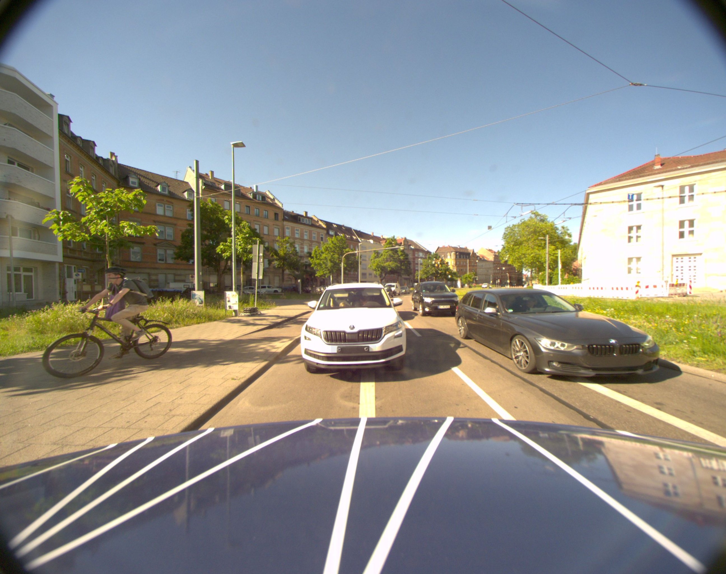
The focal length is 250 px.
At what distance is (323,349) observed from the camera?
3.94 m

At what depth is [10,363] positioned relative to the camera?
17.0ft

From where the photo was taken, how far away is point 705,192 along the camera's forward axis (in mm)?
25219

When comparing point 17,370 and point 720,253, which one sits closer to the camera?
point 17,370

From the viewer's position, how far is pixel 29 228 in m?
22.0

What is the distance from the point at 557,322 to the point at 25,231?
122ft

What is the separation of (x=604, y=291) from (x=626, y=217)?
49.9 feet

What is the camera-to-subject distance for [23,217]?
2027cm

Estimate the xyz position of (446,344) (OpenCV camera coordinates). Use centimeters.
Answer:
(226, 151, 707)

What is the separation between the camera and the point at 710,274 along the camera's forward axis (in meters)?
25.1

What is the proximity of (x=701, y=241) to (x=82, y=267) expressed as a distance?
63.6 meters

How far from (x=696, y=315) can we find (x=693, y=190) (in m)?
29.6

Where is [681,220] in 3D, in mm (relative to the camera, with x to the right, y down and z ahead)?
(32648, -7086, 26246)

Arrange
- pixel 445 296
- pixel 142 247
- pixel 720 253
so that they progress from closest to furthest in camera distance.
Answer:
1. pixel 445 296
2. pixel 720 253
3. pixel 142 247

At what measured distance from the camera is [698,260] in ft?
84.6

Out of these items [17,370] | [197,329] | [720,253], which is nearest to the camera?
[17,370]

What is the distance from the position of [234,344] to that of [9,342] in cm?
629

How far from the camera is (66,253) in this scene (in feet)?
80.7

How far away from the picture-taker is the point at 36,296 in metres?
22.9

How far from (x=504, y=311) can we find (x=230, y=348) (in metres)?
7.00

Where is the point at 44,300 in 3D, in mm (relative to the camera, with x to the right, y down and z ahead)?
(-29068, 940, 23200)

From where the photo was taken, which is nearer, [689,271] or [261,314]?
[261,314]

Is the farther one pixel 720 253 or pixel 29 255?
pixel 720 253
